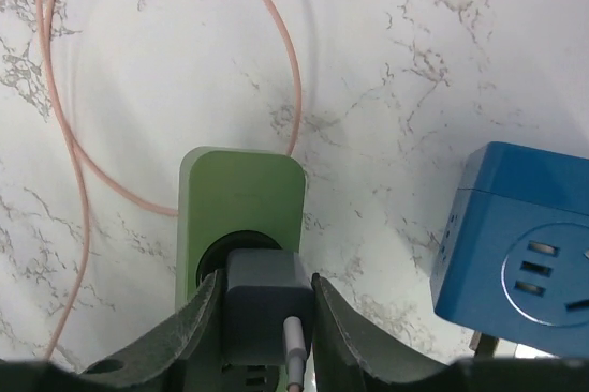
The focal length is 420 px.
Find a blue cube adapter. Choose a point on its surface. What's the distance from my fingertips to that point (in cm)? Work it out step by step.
Where the fingertips would meet: at (269, 286), depth ≈ 14.9 cm
Blue cube adapter: at (526, 272), depth ≈ 12.5 cm
Forward = object depth − fingertip depth = 12.5 − 14.9 = -2.4 cm
Right of the fingertips ≈ 7.7 cm
Down from the fingertips ≈ -0.7 cm
Distance = √(forward² + right² + down²) = √((-2.4)² + 7.7² + (-0.7)²) = 8.1 cm
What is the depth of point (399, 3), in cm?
18.4
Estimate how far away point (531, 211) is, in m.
0.123
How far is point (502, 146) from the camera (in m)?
0.125
